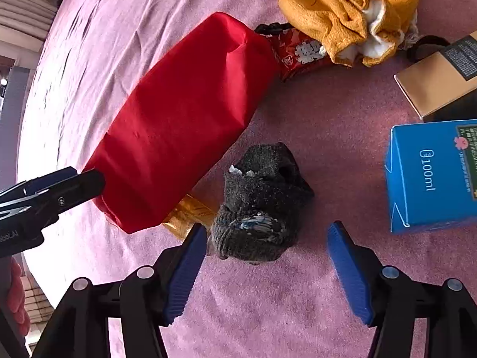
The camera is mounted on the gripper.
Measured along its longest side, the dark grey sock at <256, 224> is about 7.3 cm.
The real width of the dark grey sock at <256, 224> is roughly 4.7 cm.
